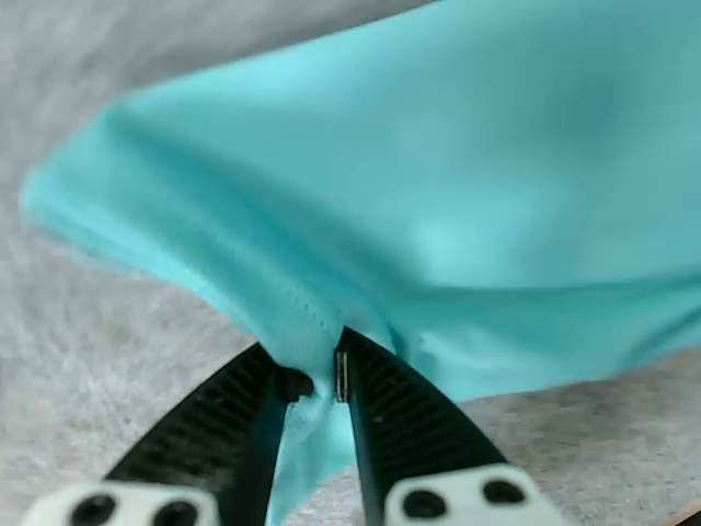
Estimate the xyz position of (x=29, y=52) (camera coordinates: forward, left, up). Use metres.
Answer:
(0.123, 0.076, 0.051)

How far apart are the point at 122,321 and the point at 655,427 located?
23.6cm

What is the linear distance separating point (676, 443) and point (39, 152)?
29.1 centimetres

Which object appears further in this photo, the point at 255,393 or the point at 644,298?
the point at 644,298

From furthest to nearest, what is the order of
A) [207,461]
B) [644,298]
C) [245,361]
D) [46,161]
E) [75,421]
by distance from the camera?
[75,421] → [644,298] → [46,161] → [245,361] → [207,461]

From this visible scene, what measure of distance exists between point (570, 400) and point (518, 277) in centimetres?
7.7

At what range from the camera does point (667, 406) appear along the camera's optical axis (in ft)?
0.73

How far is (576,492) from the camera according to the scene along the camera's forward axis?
9.99 inches

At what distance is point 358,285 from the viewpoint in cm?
16.5

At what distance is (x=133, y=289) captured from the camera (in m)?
0.17

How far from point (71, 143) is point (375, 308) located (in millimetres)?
103

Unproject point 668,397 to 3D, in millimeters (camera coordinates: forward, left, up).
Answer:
(217, -144, -61)

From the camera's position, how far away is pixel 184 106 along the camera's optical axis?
13.3cm

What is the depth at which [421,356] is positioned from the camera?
176mm

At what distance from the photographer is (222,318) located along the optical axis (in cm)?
17.8

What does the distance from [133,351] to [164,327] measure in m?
0.02

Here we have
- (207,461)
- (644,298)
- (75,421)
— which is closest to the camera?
(207,461)

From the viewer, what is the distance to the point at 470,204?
15.5 cm

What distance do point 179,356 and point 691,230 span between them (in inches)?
7.10

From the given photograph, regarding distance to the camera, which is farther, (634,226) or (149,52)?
(634,226)

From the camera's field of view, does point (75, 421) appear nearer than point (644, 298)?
No

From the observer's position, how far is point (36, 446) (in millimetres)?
213

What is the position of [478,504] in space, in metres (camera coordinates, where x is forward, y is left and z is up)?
(0.071, -0.020, -0.035)
